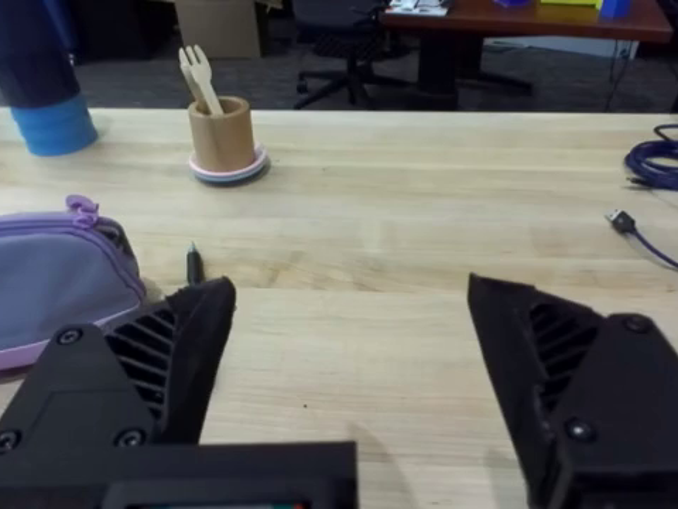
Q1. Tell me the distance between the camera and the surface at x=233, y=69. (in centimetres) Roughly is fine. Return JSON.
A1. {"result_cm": 301}

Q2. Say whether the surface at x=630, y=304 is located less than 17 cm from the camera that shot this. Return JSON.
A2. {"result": false}

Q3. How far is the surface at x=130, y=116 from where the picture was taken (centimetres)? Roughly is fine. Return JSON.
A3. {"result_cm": 64}

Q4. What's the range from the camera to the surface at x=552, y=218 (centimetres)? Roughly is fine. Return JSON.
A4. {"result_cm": 46}

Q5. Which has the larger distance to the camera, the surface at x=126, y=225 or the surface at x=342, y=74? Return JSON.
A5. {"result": "surface at x=342, y=74"}

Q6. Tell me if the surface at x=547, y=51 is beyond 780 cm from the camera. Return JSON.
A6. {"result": false}

